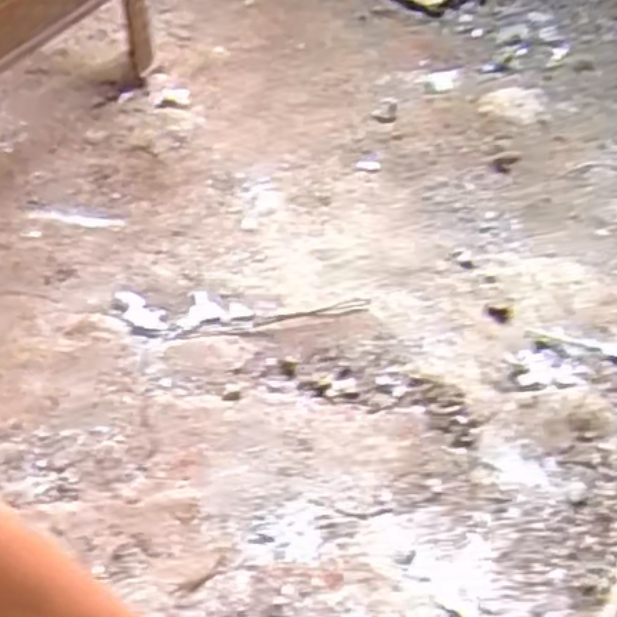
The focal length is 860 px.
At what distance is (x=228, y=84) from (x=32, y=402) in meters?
0.506

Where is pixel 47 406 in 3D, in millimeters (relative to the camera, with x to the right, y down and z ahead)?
(-205, 77, 656)

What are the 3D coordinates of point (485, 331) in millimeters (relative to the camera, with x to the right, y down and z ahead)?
(151, 22, 795)

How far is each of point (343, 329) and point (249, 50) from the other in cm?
47.6

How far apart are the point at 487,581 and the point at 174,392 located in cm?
27.3

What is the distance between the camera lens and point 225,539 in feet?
2.014

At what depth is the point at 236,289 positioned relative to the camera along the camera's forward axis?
78.7cm

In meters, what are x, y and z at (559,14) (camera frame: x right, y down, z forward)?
(0.340, -0.406, 1.300)

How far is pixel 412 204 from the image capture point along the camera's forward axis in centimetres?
94.0

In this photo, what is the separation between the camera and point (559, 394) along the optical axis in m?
0.765

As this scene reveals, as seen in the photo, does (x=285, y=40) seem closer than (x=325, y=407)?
No

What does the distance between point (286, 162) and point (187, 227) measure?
0.160 m

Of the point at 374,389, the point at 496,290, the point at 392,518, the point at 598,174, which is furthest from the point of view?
the point at 598,174

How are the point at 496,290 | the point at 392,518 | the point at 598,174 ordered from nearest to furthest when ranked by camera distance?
1. the point at 392,518
2. the point at 496,290
3. the point at 598,174

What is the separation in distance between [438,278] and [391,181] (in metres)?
0.163

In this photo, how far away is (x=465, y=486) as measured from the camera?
692mm

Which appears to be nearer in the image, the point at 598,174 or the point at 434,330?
the point at 434,330

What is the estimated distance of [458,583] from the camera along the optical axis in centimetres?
63.6

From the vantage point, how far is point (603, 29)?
1.296m

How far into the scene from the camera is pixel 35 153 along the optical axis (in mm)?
882

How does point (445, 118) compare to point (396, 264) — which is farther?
point (445, 118)

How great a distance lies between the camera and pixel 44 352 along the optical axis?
686mm

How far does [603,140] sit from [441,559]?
641mm
